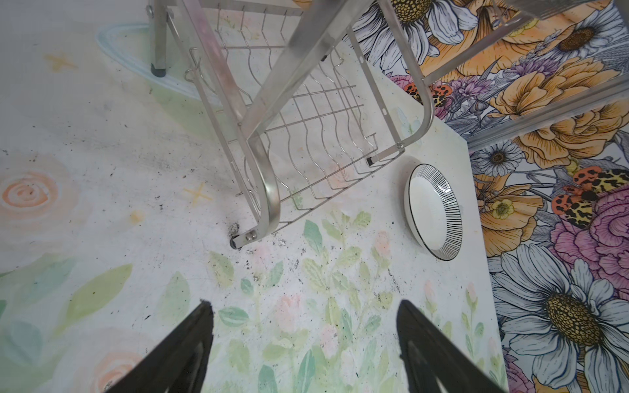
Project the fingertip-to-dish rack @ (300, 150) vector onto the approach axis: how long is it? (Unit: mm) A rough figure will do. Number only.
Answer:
294
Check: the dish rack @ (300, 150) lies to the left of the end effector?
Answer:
yes
